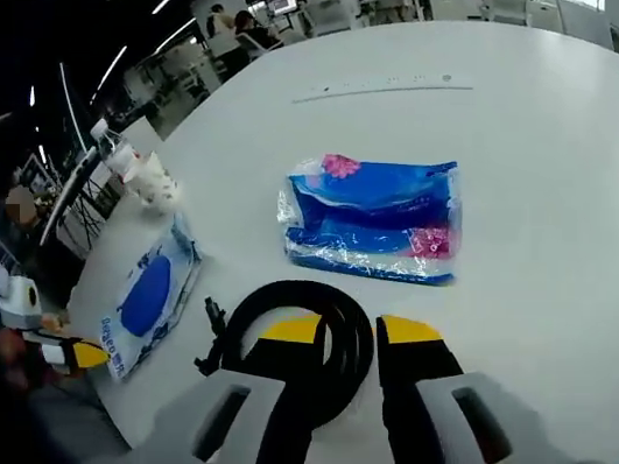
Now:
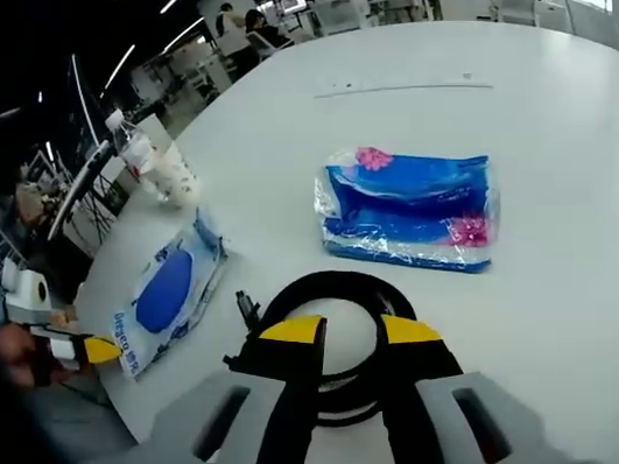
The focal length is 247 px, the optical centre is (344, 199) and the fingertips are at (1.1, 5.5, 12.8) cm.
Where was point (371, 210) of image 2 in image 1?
[333, 219]
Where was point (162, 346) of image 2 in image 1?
[145, 347]
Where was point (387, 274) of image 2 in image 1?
[345, 285]
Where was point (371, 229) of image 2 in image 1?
[332, 239]
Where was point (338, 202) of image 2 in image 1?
[300, 212]
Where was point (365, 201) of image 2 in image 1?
[327, 210]
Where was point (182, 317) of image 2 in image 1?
[162, 318]
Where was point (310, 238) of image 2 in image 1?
[276, 245]
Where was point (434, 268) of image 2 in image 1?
[392, 280]
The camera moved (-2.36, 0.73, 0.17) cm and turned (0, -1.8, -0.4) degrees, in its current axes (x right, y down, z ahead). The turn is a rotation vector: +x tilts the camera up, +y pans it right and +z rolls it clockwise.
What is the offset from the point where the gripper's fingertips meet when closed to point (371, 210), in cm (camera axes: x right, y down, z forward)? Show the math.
Match in image 1: (333, 219)
Lens distortion: small
Corrected for the turn = (333, 219) rotated by (0, 1.8, 0.4) degrees = (341, 219)
Disparity in x = 341 − 371 = -30 px
Pixels from centre = 341 − 344 = -3 px
Depth = (focal length × move right − pixels from centre × move ahead) ÷ disparity = (247 × (-2.36) − (-3) × 0.17) ÷ (-30) = (-582.92 − (-0.51)) ÷ (-30) = -582.41 ÷ (-30) = 19.4 cm
Right of the camera = (x − centre x) × depth ÷ focal length = (371 − 344) × 19.4 ÷ 247 = 2.1 cm
Down from the camera = (y − centre y) × depth ÷ focal length = (210 − 199) × 19.4 ÷ 247 = 0.9 cm
Offset = (right, down, depth) − fingertips = (2.1, 0.9, 19.4) − (1.1, 5.5, 12.8) = (1.0, -4.6, 6.6) cm
Is that point where the fingertips would close? no
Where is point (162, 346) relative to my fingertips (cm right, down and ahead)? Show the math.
Match in image 1: (145, 347)
Lens distortion: too large to triangulate
Estimated depth ≈ 15.2 cm
Right of the camera ≈ -16.9 cm
Down from the camera ≈ 13.7 cm
Offset = (right, down, depth) − fingertips = (-16.9, 13.7, 15.2) − (1.1, 5.5, 12.8) = (-18.0, 8.2, 2.4) cm
Is that point where the fingertips would close? no
